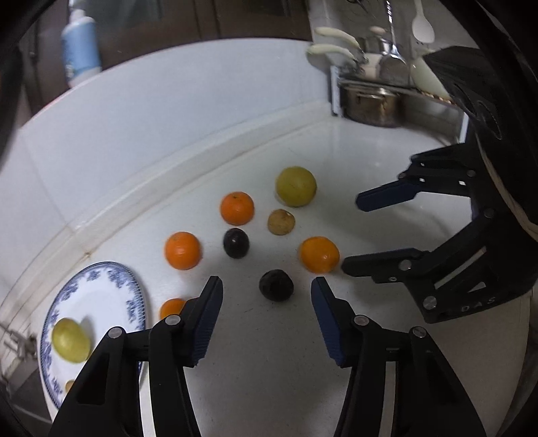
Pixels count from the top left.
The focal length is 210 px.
The nearer to the camera, of the brown speckled fruit @ (281, 222) and the dark round fruit @ (275, 284), is the dark round fruit.
Width-wise, the brown speckled fruit @ (281, 222) comes in at 2.8 centimetres.
